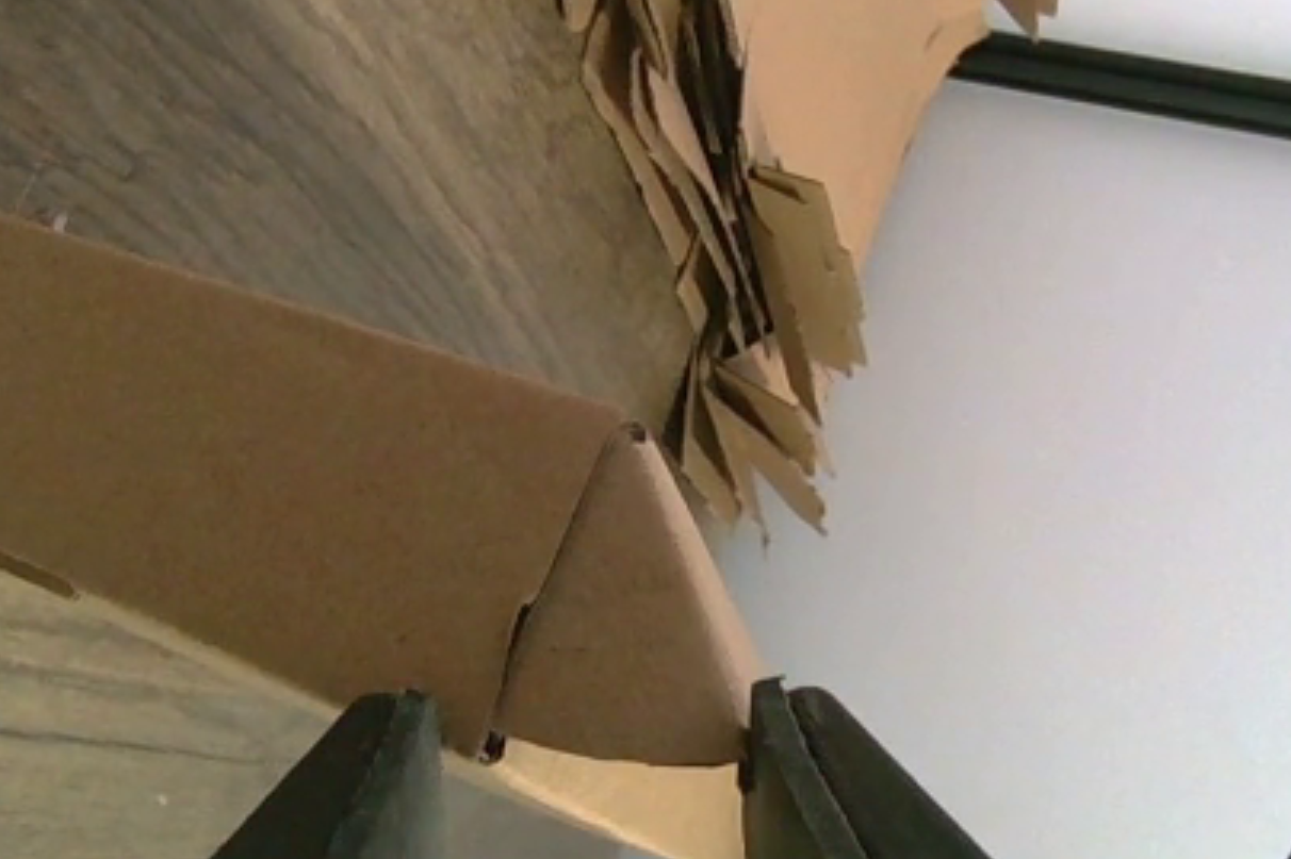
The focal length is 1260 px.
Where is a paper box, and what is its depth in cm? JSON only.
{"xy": [327, 502], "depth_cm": 10.4}
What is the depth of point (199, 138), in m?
0.25
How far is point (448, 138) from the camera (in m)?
0.34
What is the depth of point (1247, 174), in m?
0.84
